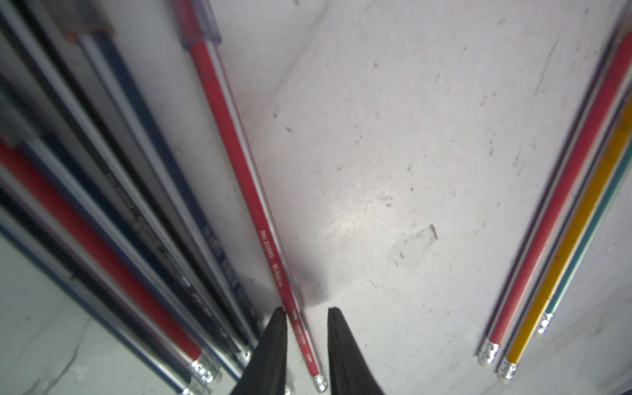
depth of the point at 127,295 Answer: 0.077 m.
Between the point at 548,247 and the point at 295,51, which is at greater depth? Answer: The point at 548,247.
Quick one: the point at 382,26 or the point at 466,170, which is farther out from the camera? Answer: The point at 466,170.
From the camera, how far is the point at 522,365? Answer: 0.162 m.
